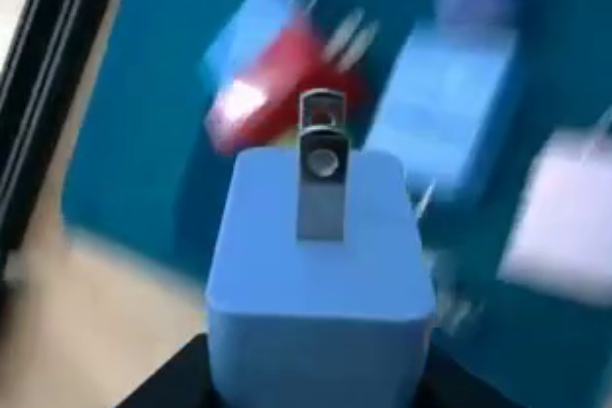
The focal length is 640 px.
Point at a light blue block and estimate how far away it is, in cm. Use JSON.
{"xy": [320, 306], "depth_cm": 7.4}
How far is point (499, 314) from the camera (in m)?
0.24
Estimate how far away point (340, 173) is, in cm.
8.3
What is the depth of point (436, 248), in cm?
25.5
